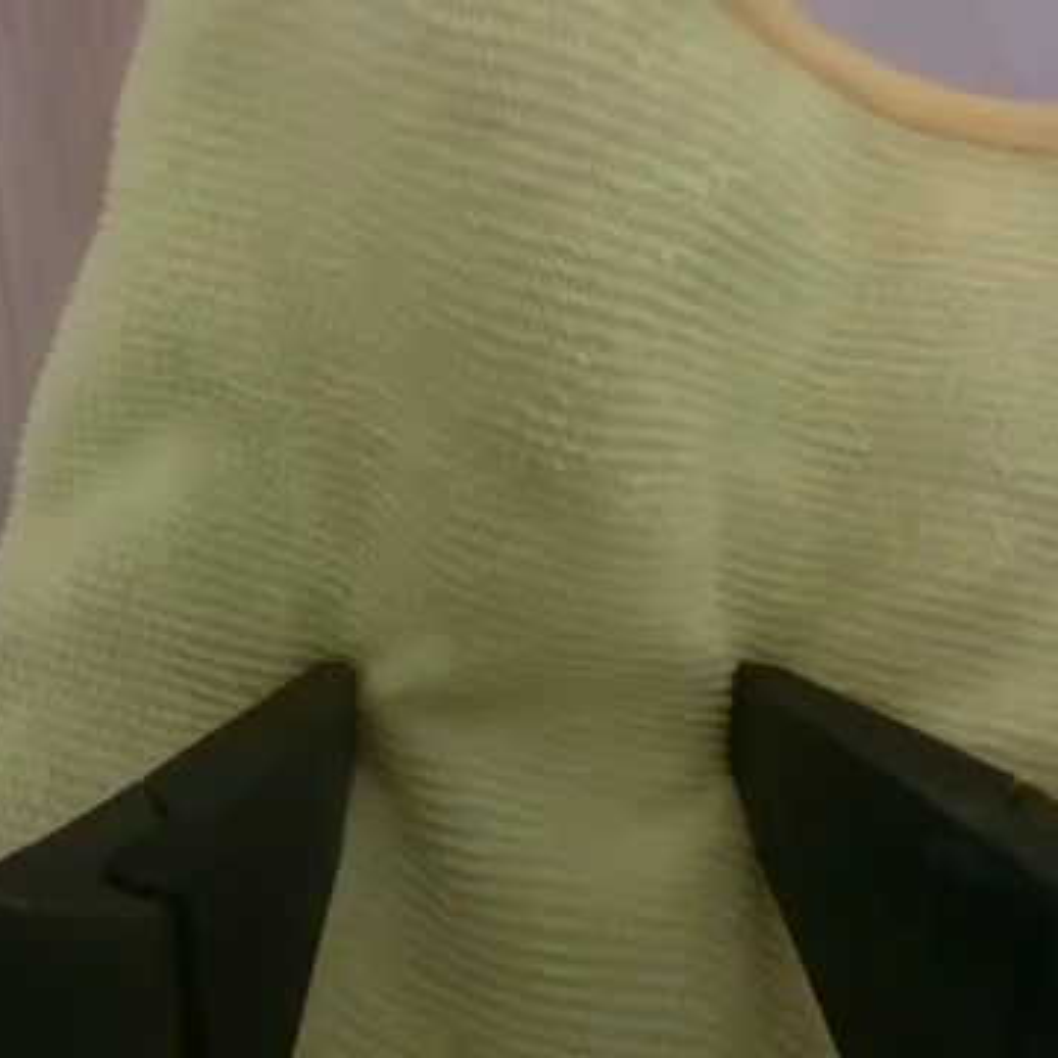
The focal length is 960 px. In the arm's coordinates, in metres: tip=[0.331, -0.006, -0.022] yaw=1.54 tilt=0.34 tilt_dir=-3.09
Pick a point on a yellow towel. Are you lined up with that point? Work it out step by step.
Yellow towel: pixel (648, 351)
Going straight down, the gripper lands at: (546, 696)
Offset right in the picture: about 0.009 m
Offset up in the picture: about 0.037 m
Picture right, in the arm's axes = (cos(yaw), sin(yaw)) = (cos(1.54), sin(1.54)) = (0.031, 1.000)
Picture up, in the arm's axes = (-sin(yaw), cos(yaw)) = (-1.000, 0.031)
Move = offset right * picture right + offset up * picture up = 0.009 * (0.031, 1.000) + 0.037 * (-1.000, 0.031) = (-0.037, 0.010) m
Goal = tip + move = (0.331, -0.006) + (-0.037, 0.010) = (0.294, 0.004) m
Length of the move = sqrt((-0.037)^2 + 0.010^2) = 0.038 m
Lined up (within 0.02 m)? 0.038 >= 0.02, so no
